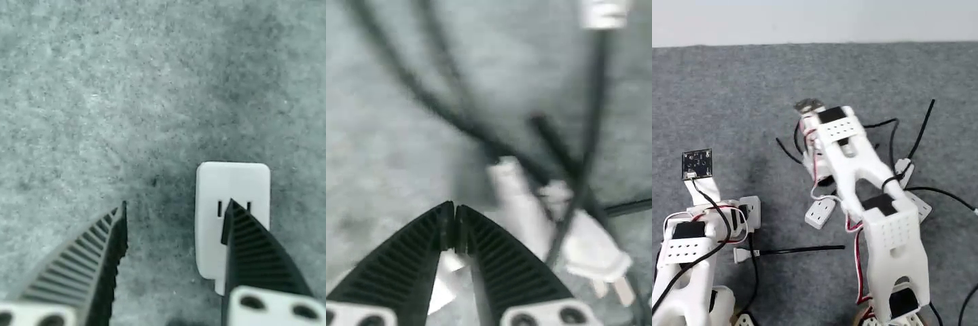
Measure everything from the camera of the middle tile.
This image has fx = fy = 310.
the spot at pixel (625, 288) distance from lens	5.8 in
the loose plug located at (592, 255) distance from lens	4.7 in
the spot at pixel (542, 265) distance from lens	3.7 in
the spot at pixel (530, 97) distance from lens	4.1 in
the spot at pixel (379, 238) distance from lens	5.4 in
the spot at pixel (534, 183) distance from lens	4.8 in
